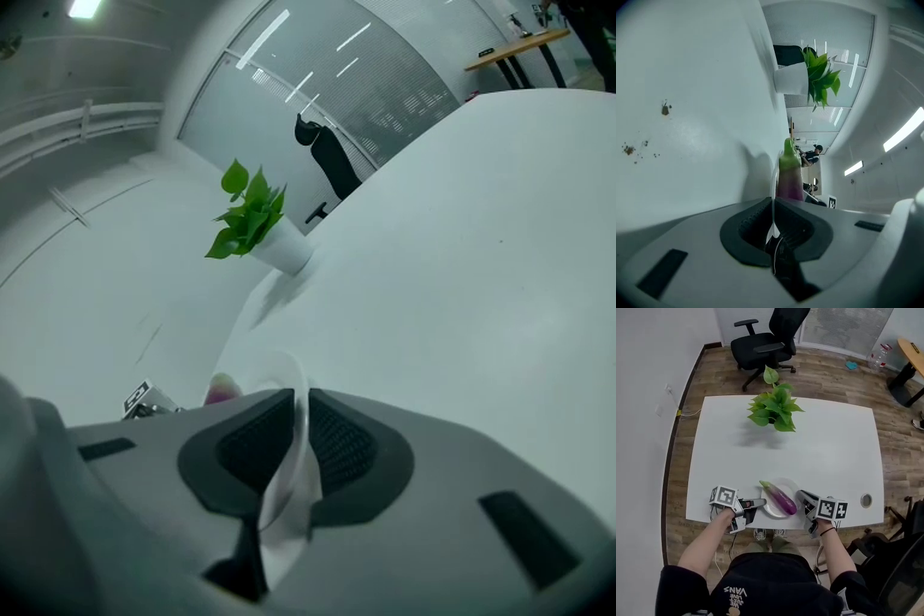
(1) Depth of the spot at <386, 172> from the viewer? Use a full sentence.
Solution: The distance from the camera to the spot at <386, 172> is 11.4 in.
(2) Please compare the spot at <193, 374> and the spot at <374, 251> and say which is nearer to the camera. Use a full sentence.
Solution: In this photo, of the spot at <193, 374> and the spot at <374, 251>, the one closer to the camera is the spot at <374, 251>.
(3) does the spot at <390, 248> sit closer to the lens than the spot at <174, 329> does
Solution: Yes.
